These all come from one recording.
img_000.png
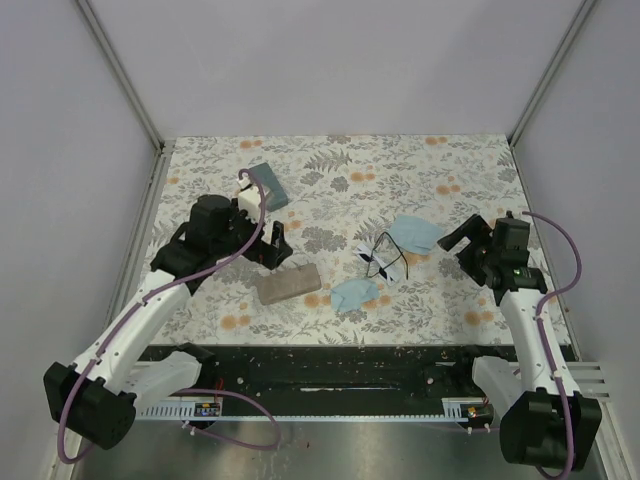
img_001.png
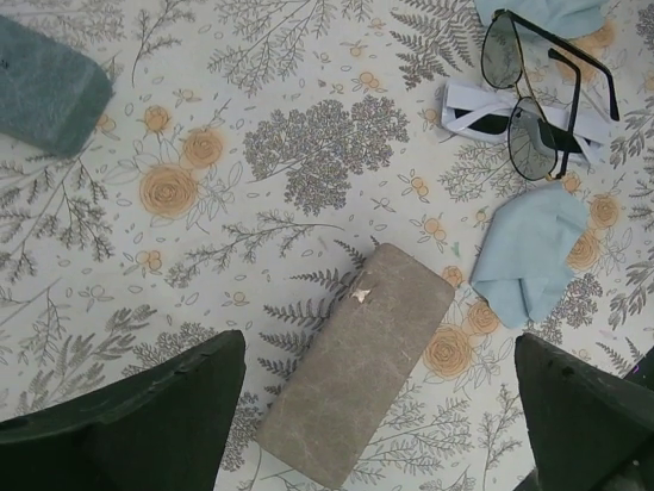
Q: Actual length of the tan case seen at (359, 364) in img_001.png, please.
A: Around 15.8 cm long.
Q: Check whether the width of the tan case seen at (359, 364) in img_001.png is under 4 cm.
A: No.
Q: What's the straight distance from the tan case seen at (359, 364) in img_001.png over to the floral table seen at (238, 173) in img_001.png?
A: Roughly 16.8 cm in a straight line.
